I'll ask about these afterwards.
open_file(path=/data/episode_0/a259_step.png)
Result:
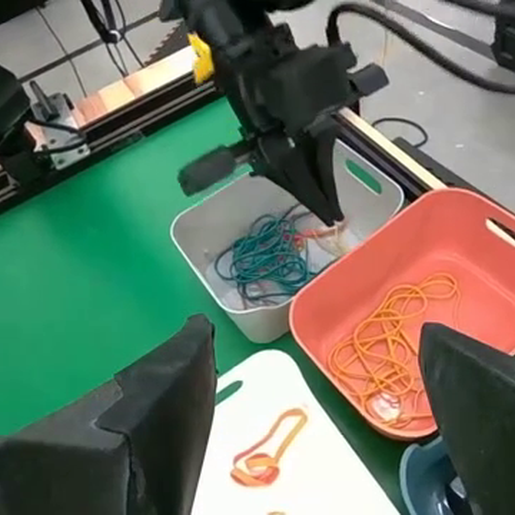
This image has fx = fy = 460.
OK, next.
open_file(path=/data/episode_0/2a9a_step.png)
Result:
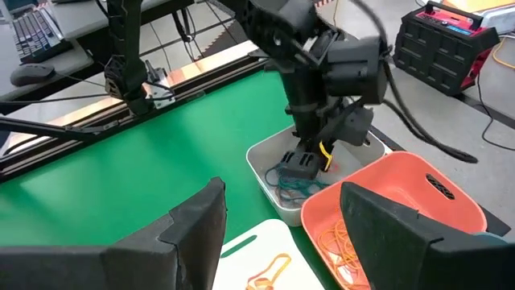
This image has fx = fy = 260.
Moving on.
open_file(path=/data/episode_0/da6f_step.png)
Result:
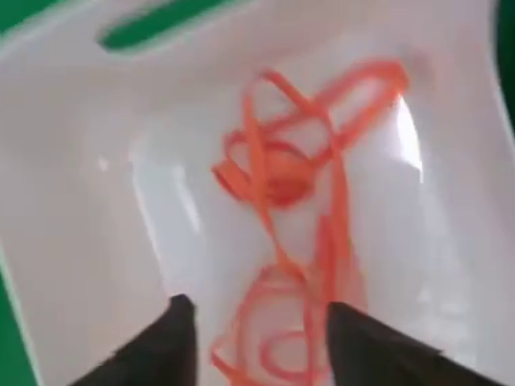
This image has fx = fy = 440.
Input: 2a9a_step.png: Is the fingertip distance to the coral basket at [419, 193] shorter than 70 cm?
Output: Yes
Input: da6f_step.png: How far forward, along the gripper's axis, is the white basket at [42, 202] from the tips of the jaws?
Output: ~4.3 cm
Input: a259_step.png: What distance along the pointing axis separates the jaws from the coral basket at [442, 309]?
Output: ~29.3 cm
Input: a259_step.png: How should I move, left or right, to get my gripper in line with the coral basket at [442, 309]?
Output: Right
